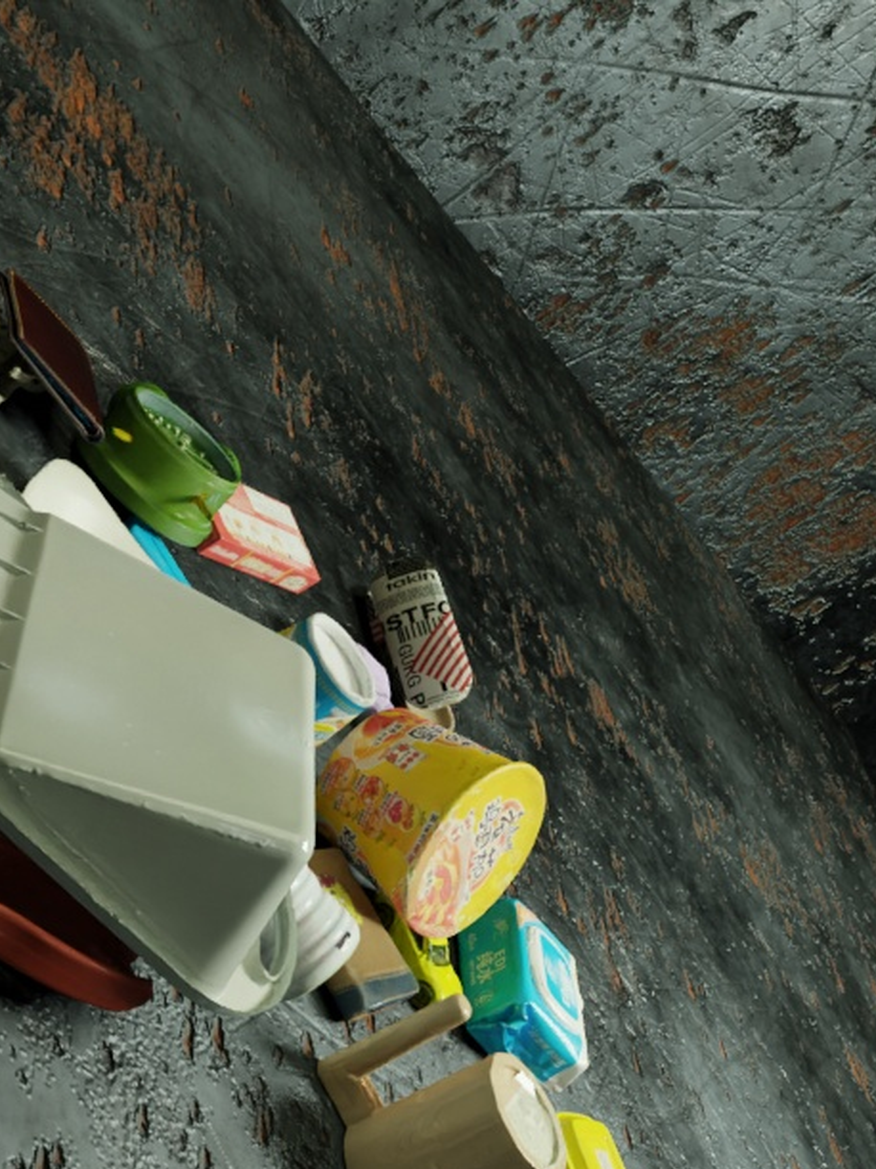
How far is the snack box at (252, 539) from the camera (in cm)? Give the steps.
Endpoints: (212, 527), (320, 578)
Physical size ≈ 9.5 cm
Size in the image = √((320 − 212)² + (578 − 527)²) = 119 px
Focal length ≈ 1760 px
Distance = focal length × physical size / size in the image = 1760 × 9.5 / 119 = 140.5 cm
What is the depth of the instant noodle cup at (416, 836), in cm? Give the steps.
Endpoints: (348, 728), (502, 895)
Physical size ≈ 15.5 cm
Size in the image = √((502 − 348)² + (895 − 728)²) = 227 px
Distance = focal length × physical size / size in the image = 1760 × 15.5 / 227 = 120.2 cm
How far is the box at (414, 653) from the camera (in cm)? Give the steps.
Endpoints: (393, 560), (448, 728)
Physical size ≈ 15.3 cm
Size in the image = √((448 − 393)² + (728 − 560)²) = 177 px
Distance = focal length × physical size / size in the image = 1760 × 15.3 / 177 = 152.1 cm
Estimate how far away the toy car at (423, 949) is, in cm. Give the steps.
Endpoints: (382, 904), (434, 1001)
Physical size ≈ 7.8 cm
Size in the image = √((434 − 382)² + (1001 − 904)²) = 110 px
Distance = focal length × physical size / size in the image = 1760 × 7.8 / 110 = 124.8 cm
